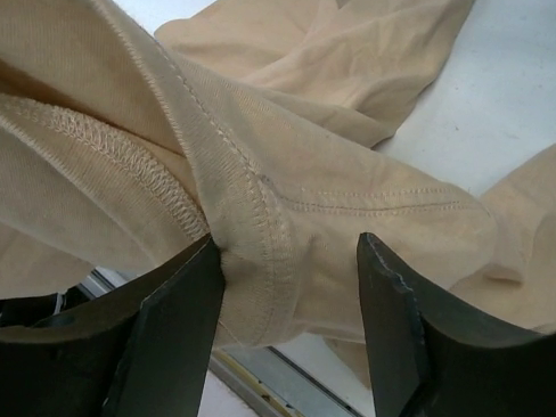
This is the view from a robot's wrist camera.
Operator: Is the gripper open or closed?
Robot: The gripper is open, with a gap between its two fingers.
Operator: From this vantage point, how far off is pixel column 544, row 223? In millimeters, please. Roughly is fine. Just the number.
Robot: 251
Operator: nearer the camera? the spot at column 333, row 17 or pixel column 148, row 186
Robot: pixel column 148, row 186
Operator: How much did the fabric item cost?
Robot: Can't tell from the photo.
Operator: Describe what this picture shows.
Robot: A close-up of crumpled tan fabric with stitched seams on a pale surface, with two black gripper fingers reaching in from the bottom.
